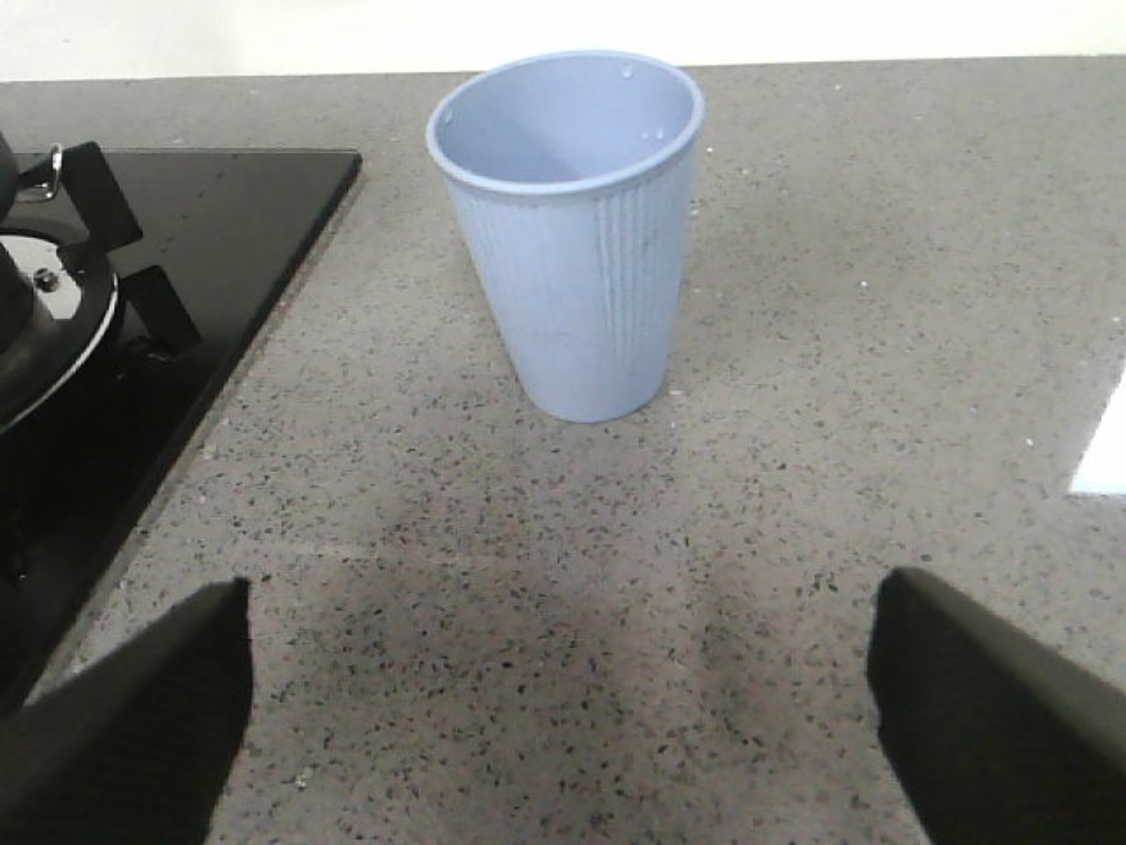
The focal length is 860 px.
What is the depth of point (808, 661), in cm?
24.3
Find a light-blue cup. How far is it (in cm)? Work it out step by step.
Position in the image: (560, 150)
Edges: (528, 394), (574, 53)
Size in pixels = √((574 − 528)² + (394 − 53)²) = 344 px
Real size ≈ 11.8 cm
Distance = focal length × real size / size in pixels = 860 × 11.8 / 344 = 29.5 cm
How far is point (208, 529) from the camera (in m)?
0.300
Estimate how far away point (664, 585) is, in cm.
26.5
